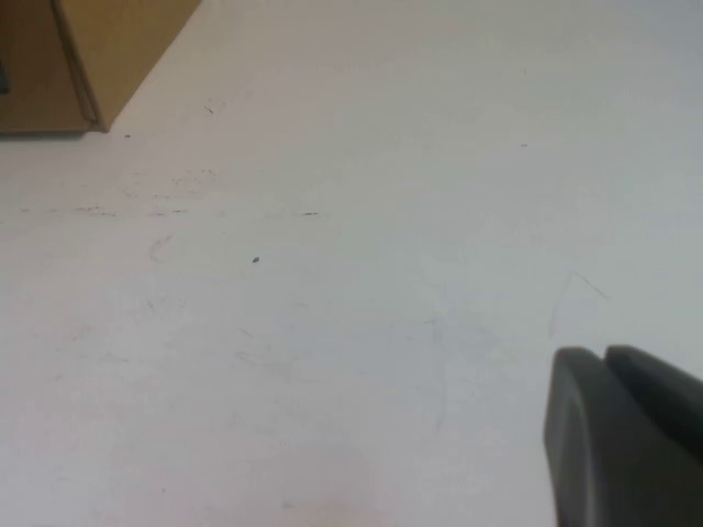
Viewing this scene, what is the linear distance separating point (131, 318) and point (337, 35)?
1.064 feet

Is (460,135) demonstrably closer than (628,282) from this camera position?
No

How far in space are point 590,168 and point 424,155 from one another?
9.3 cm

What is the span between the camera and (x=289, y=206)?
14.43 inches

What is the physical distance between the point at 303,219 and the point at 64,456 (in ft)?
0.54

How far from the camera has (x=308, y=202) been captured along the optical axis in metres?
0.37

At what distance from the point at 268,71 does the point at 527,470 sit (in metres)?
0.36

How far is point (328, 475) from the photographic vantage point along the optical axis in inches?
9.51

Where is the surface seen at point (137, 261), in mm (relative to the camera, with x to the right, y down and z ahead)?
(-105, -5, 340)

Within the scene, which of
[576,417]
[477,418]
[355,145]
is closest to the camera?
[576,417]

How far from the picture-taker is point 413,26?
1.771 feet

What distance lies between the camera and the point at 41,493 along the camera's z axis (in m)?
0.24

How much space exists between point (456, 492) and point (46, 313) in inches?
8.11

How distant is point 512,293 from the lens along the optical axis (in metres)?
0.30

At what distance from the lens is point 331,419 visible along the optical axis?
259 millimetres

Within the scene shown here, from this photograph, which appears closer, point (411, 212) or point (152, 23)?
point (411, 212)

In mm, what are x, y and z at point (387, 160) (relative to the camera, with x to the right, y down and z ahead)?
(26, -66, 394)

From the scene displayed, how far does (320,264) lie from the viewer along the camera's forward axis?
1.080ft

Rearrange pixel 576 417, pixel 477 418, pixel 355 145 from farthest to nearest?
pixel 355 145, pixel 477 418, pixel 576 417

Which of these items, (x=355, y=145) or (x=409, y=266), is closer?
(x=409, y=266)

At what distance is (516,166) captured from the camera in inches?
15.00

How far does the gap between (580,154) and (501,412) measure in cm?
19.3

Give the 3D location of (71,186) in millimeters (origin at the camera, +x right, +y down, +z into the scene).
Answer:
(-161, -51, 397)
